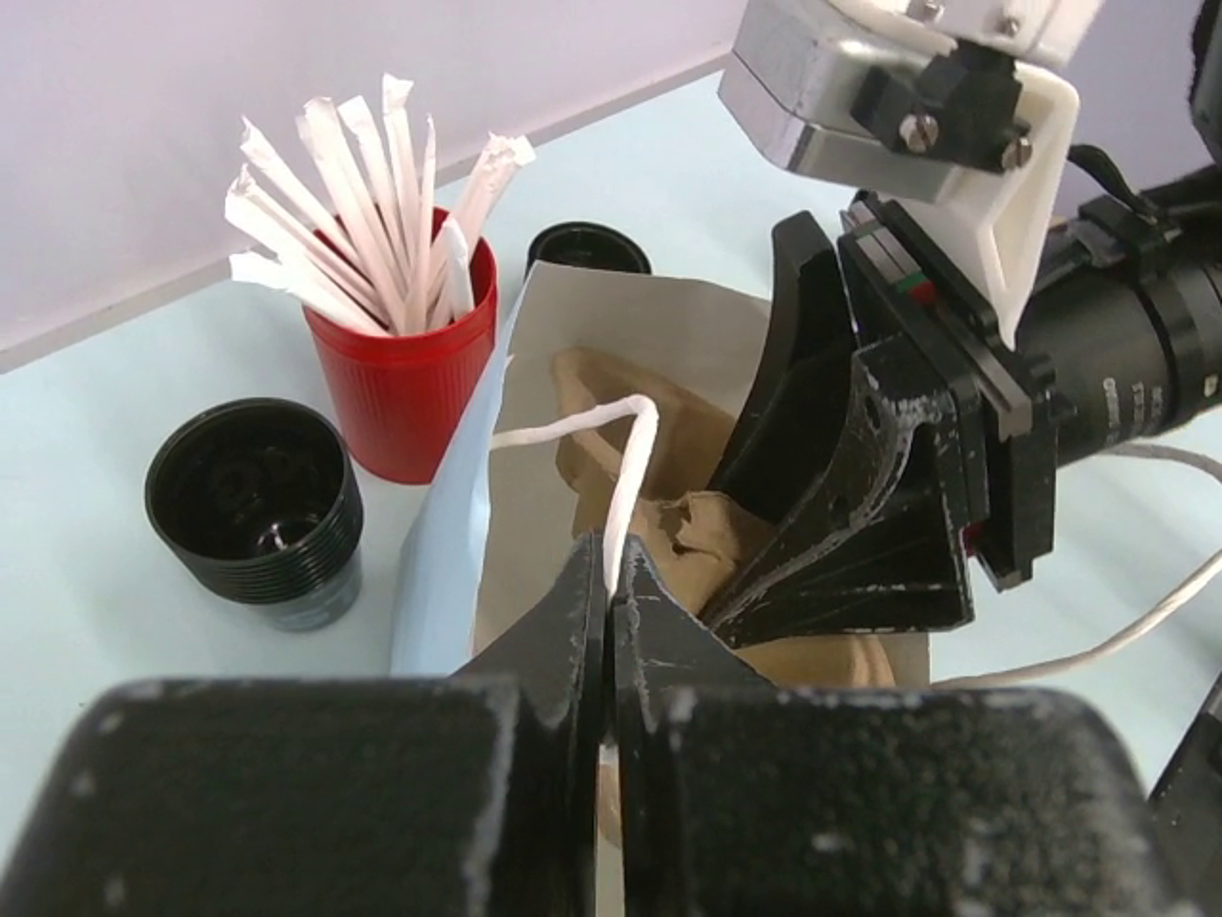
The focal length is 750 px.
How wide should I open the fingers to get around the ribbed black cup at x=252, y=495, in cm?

approx. 8.7cm

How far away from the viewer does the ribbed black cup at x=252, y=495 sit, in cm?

approx. 40.5cm

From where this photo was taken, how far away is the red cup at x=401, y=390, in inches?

approx. 16.4in

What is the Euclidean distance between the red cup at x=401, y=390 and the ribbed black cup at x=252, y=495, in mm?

approx. 99mm

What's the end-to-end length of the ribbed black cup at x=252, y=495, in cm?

approx. 13.1cm

